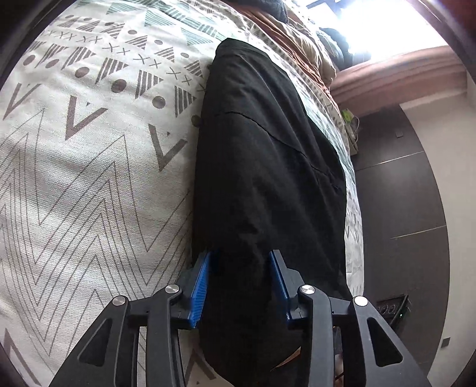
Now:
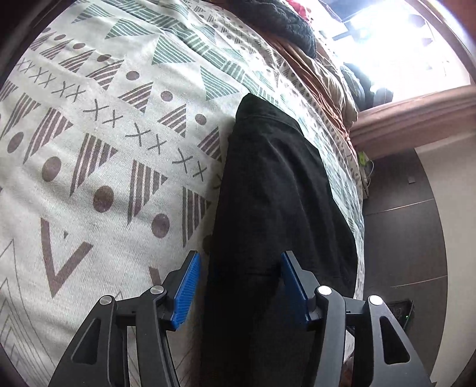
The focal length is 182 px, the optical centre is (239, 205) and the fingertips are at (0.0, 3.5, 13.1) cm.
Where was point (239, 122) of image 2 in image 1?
[218, 53]
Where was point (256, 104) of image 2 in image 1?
[232, 41]
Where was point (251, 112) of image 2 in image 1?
[228, 45]
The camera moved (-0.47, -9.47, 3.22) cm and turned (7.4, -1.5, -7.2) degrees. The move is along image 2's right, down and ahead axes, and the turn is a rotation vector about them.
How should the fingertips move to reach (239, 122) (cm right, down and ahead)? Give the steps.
Match in image 1: (218, 53)
Lens distortion: too large to triangulate
Depth by eye ≈ 16.7 cm
Right of the camera ≈ 0.1 cm
Down from the camera ≈ -8.3 cm
From the fingertips = (right, down, depth) - fingertips = (0.1, -8.3, 16.7) - (0.0, 3.5, 13.1) = (0.1, -11.8, 3.6) cm
Between the fingers? no
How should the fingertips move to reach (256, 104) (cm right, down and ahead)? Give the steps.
Match in image 1: (232, 41)
Lens distortion: too large to triangulate
Depth by eye ≈ 17.6 cm
Right of the camera ≈ 1.9 cm
Down from the camera ≈ -11.0 cm
From the fingertips = (right, down, depth) - fingertips = (1.9, -11.0, 17.6) - (0.0, 3.5, 13.1) = (1.9, -14.5, 4.5) cm
Between the fingers? no
